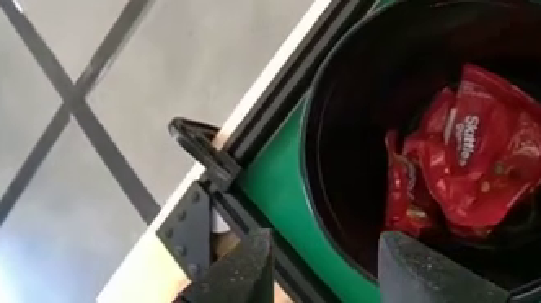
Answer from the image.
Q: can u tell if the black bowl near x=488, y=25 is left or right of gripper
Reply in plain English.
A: Right for the black bowl near x=488, y=25.
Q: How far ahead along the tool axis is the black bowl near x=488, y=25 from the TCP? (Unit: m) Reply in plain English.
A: 0.176 m along the approach axis.
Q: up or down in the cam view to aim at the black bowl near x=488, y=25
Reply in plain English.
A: Up in the wrist-cam view.
